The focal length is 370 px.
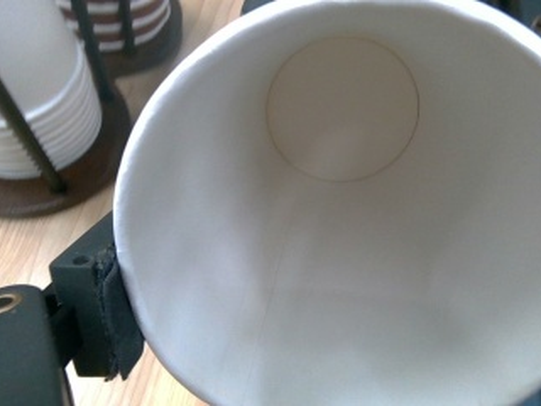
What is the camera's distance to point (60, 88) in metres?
0.17

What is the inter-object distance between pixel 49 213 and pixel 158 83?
4.29 inches

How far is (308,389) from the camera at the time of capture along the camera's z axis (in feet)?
0.28

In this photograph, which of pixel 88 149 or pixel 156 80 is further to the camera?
pixel 156 80

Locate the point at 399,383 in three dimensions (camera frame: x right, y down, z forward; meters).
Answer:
(0.030, 0.042, 0.083)

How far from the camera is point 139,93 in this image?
0.806 ft

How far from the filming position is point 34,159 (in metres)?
0.17

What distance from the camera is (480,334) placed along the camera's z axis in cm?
7.8

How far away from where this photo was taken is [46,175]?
0.18 m

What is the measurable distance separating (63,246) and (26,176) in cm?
4.0

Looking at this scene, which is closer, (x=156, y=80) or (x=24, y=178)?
(x=24, y=178)

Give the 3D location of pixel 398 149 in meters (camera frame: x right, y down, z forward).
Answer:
(0.043, -0.018, 0.123)

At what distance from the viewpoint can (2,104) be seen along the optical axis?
0.431ft

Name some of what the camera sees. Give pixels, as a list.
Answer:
- cup (367, 210)

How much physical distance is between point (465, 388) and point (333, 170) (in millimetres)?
80

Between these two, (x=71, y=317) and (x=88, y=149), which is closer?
(x=71, y=317)

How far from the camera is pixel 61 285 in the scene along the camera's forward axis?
6.5cm

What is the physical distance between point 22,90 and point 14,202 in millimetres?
66
